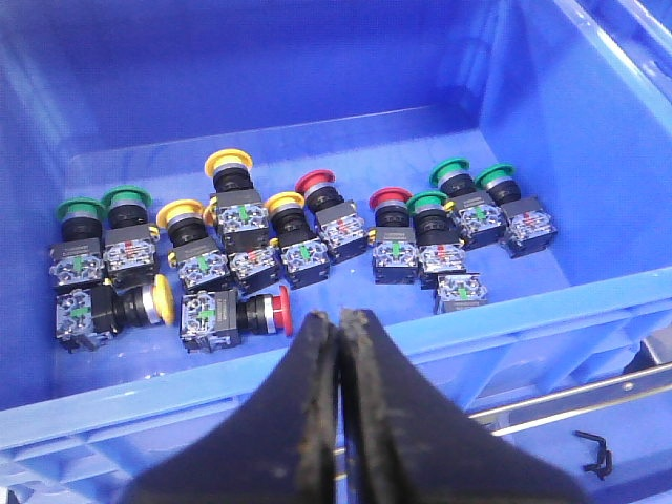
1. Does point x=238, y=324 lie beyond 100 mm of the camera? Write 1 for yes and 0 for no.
1
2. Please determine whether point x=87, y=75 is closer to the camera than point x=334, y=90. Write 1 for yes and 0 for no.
1
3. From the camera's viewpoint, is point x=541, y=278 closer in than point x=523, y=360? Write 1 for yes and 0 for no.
0
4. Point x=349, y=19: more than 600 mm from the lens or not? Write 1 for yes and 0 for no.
0
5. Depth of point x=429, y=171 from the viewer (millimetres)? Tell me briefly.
About 490 mm from the camera.
